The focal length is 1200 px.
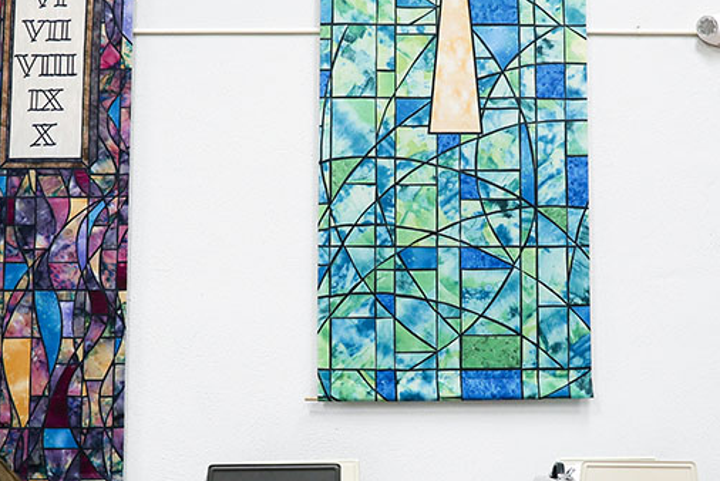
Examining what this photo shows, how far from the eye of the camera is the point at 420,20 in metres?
4.11

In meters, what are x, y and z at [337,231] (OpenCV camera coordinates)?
(-0.07, -0.03, 4.03)

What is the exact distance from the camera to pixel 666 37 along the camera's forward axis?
4109 mm

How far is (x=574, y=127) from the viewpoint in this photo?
404 cm

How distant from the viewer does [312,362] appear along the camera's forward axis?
158 inches

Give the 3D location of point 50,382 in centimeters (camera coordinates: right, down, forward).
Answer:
(-102, 47, 403)

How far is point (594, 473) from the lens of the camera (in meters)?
3.17

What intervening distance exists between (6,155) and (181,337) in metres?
0.85

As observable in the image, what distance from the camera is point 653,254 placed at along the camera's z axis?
13.2 ft

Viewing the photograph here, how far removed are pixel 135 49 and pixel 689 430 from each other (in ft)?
7.50

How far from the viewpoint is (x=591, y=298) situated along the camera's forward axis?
3986 millimetres

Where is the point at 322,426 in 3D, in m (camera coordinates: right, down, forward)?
(-0.12, 0.62, 3.99)

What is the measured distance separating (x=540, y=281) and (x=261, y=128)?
1.08m

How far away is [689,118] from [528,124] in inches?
22.2

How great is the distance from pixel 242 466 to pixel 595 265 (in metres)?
1.43

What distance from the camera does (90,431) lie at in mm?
3994

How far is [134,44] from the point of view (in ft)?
13.8

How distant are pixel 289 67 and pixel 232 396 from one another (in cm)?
113
